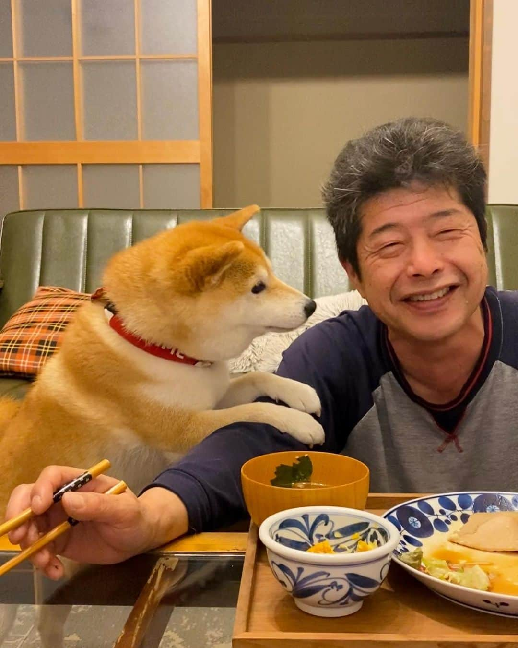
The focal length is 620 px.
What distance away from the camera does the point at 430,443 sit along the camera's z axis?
107 centimetres

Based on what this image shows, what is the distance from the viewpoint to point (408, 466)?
1084mm

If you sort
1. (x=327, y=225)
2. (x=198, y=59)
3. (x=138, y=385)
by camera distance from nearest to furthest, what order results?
(x=138, y=385), (x=327, y=225), (x=198, y=59)

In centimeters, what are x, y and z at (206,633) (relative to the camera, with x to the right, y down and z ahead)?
(-5, 30, 59)

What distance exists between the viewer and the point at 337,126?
445 cm

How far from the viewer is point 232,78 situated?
4406 mm

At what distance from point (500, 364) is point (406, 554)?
0.54m

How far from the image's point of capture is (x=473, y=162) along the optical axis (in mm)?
981

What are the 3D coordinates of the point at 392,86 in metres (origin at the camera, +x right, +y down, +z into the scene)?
(0.95, -1.69, 4.38)

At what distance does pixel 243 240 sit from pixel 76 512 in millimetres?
841

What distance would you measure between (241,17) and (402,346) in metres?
3.89

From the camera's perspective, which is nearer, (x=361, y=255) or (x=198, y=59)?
(x=361, y=255)

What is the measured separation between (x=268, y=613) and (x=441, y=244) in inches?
24.5

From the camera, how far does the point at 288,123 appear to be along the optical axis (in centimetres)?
445

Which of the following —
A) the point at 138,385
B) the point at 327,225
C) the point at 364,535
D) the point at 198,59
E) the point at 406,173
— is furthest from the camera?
the point at 198,59

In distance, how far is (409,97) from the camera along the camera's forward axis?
4.39m

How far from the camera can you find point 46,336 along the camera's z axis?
7.27 feet

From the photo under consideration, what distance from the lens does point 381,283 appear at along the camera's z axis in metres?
0.98

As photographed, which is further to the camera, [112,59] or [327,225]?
[112,59]

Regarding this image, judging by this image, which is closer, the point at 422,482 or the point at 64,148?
the point at 422,482

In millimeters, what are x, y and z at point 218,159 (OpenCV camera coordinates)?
(-291, -1192, 4469)

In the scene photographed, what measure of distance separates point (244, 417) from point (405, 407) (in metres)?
0.30

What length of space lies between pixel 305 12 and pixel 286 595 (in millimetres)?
4442
